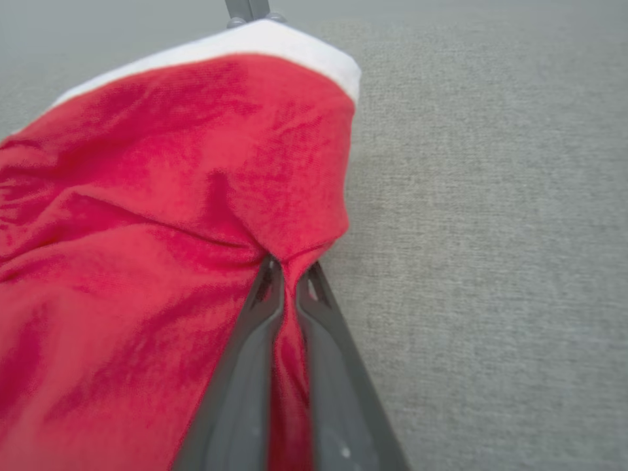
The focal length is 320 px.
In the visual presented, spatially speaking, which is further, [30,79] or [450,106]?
[30,79]

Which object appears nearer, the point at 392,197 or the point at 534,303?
the point at 534,303

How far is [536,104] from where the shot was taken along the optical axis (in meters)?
0.170

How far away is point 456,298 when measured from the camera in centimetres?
12.1

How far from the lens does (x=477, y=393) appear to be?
106 millimetres

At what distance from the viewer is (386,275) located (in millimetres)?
127

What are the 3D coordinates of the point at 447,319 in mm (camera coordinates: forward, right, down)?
(118, 46, 29)

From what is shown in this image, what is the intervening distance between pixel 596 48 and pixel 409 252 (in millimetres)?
180

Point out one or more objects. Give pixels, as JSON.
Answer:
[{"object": "white waistband", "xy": [279, 42]}]

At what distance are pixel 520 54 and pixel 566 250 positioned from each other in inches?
5.15

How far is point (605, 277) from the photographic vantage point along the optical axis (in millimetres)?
122

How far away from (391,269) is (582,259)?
0.069 meters

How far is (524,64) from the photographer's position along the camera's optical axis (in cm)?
18.9

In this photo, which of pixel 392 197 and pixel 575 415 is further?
pixel 392 197

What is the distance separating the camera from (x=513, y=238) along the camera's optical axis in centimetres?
13.2

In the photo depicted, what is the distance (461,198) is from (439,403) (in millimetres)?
81

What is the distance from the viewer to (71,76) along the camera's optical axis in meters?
0.239

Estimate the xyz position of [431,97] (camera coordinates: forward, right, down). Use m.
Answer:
(0.179, 0.063, -0.074)
